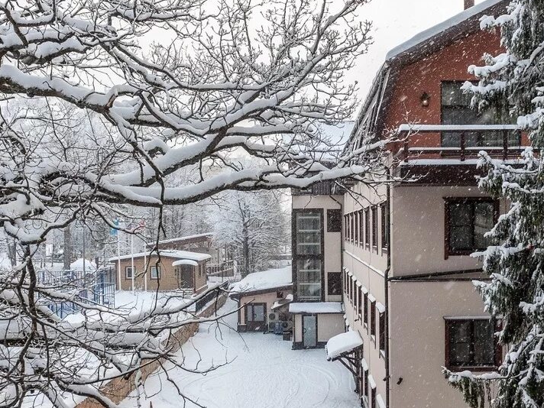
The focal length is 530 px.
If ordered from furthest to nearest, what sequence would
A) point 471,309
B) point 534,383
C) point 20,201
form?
1. point 471,309
2. point 534,383
3. point 20,201

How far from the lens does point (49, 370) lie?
14.5ft

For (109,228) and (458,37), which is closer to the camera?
(109,228)

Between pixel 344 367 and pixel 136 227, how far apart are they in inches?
828

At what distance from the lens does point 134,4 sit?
5.31m

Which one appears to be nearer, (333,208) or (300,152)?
(300,152)

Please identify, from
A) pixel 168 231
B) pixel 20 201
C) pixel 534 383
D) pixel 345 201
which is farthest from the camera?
pixel 168 231

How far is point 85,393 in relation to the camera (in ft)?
15.6

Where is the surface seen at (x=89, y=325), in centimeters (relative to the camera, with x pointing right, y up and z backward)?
(-175, -118, -524)

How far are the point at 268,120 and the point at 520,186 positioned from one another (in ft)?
13.1

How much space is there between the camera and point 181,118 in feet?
18.4

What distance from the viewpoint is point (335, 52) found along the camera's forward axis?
233 inches

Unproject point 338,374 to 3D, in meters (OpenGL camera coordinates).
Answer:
(3.03, -7.77, -23.85)

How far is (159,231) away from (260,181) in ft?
5.61

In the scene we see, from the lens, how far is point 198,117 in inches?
240

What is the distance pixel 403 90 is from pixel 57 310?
420 inches

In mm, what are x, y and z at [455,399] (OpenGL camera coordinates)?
(4499, -4776, -12543)

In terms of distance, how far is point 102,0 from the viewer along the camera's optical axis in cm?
573

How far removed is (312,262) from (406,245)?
1809cm

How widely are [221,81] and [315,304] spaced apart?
2483cm

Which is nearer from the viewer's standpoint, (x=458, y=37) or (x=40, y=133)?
(x=40, y=133)

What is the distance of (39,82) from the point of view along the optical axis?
5.06 metres

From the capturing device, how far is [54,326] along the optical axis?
438cm
